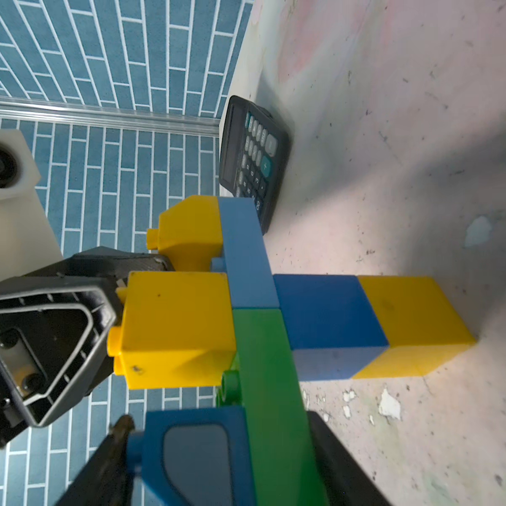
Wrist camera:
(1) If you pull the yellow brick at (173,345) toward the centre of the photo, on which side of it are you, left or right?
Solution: Right
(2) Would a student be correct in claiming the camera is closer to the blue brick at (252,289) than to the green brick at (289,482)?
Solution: No
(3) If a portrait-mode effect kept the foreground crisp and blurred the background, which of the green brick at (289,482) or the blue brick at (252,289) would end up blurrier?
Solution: The blue brick
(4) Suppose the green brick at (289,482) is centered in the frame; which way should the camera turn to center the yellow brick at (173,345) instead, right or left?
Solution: Left
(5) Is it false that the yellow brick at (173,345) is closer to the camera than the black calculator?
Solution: No
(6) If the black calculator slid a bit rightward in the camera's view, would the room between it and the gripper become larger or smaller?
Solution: Larger
